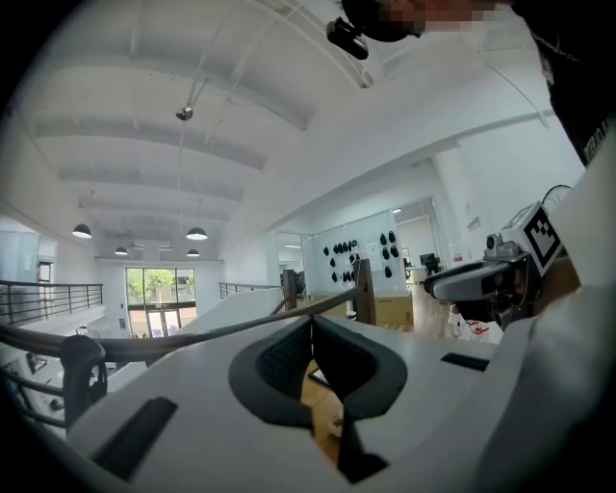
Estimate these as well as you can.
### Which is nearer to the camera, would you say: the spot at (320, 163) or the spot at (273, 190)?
The spot at (320, 163).

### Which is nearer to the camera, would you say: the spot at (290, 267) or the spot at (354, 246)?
The spot at (354, 246).

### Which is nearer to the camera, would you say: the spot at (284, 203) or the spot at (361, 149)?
The spot at (361, 149).

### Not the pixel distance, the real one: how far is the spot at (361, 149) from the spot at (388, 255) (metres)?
2.32 metres.

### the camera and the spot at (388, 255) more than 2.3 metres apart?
Yes.

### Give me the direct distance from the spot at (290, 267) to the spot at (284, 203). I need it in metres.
3.69 metres.

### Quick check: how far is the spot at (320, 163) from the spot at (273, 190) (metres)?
1.18 metres.

